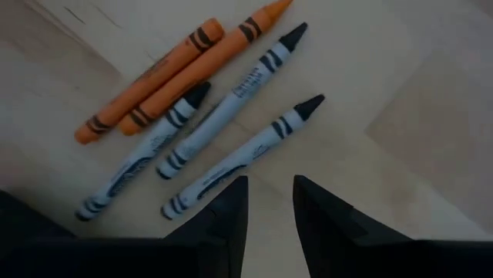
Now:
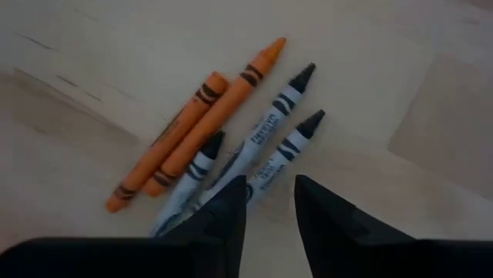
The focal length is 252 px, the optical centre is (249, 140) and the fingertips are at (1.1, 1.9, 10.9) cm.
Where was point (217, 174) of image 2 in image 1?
[195, 124]
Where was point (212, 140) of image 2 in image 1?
[197, 88]
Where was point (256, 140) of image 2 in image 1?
[238, 92]
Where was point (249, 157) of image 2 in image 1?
[228, 110]
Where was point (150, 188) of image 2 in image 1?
[125, 125]
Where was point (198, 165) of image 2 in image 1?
[179, 112]
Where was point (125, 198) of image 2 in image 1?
[97, 131]
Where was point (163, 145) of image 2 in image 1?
[146, 84]
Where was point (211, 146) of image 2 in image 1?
[195, 95]
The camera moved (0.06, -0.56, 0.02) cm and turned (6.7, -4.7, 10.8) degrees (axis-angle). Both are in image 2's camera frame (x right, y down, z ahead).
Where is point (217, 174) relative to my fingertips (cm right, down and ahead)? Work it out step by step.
In image 1: (195, 124)
Lens distortion: small
With the camera's turn undone = (195, 124) rotated by (-6.7, 4.7, -10.8) degrees = (217, 162)
Shift in y = 162 - 174 = -12 px
Pixels from centre = 162 - 140 = 22 px
Depth = (focal length * move down - pixels from centre * move ahead) / shift = (252 * (-0.56) - 22 * 0.02) / (-12) = (-141.12 - 0.44) / (-12) = -141.56 / (-12) = 11.8 cm
Right of the camera = (x - centre x) * depth / focal length = (217 - 249) * 11.8 / 252 = -1.5 cm
Down from the camera = (y - centre y) * depth / focal length = (174 - 140) * 11.8 / 252 = 1.6 cm
From the fingertips = (right, down, depth) - fingertips = (-1.5, 1.6, 11.8) - (1.1, 1.9, 10.9) = (-2.6, -0.3, 0.9) cm
Between the fingers? maybe
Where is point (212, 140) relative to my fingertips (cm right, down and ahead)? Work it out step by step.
In image 1: (197, 88)
Lens distortion: small
With the camera's turn undone = (197, 88) rotated by (-6.7, 4.7, -10.8) degrees = (213, 127)
Shift in y = 127 - 140 = -13 px
Pixels from centre = 127 - 140 = -13 px
Depth = (focal length * move down - pixels from centre * move ahead) / shift = (252 * (-0.56) - (-13) * 0.02) / (-13) = (-141.12 - (-0.26)) / (-13) = -140.86 / (-13) = 10.8 cm
Right of the camera = (x - centre x) * depth / focal length = (212 - 249) * 10.8 / 252 = -1.6 cm
Down from the camera = (y - centre y) * depth / focal length = (140 - 140) * 10.8 / 252 = 0.0 cm
From the fingertips = (right, down, depth) - fingertips = (-1.6, 0.0, 10.8) - (1.1, 1.9, 10.9) = (-2.7, -1.9, -0.1) cm
Between the fingers? maybe
